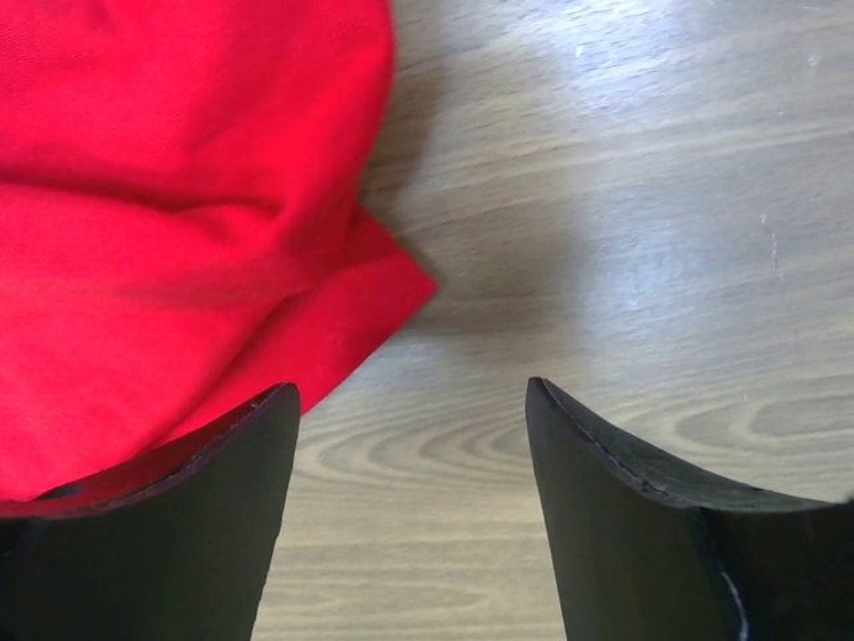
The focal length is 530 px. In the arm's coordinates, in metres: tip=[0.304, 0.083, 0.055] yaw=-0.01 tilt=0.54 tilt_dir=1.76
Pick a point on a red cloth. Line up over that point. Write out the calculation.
Red cloth: at (194, 261)
Where the gripper would land: (424, 354)
Gap right in the image ~ -0.059 m
Gap up in the image ~ 0.037 m
Image right, in the arm's axes = (cos(yaw), sin(yaw)) = (cos(-0.01), sin(-0.01)) = (1.000, -0.010)
Image up, in the arm's axes = (-sin(yaw), cos(yaw)) = (0.010, 1.000)
Move = gap right * image right + gap up * image up = -0.059 * (1.000, -0.010) + 0.037 * (0.010, 1.000) = (-0.059, 0.038) m
New position = tip + move = (0.304, 0.083) + (-0.059, 0.038) = (0.245, 0.121) m
Distance to move = sqrt((-0.059)**2 + 0.038**2) = 0.070 m
Lined up to begin with (within 0.02 m)? 0.070 >= 0.02, so no
